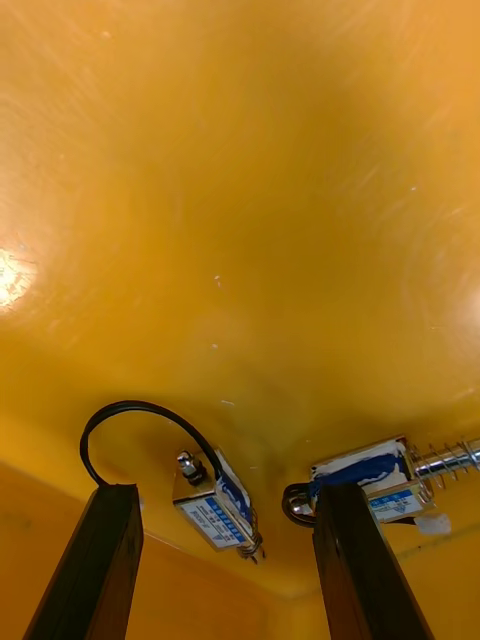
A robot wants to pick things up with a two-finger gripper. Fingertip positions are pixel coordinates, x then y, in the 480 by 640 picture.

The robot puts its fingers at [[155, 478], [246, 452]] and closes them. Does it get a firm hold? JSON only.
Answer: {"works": true}

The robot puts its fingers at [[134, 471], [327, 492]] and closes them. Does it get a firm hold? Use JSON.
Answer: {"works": false, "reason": "blocked"}

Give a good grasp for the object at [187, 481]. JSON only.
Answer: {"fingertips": [[163, 498], [272, 471]]}

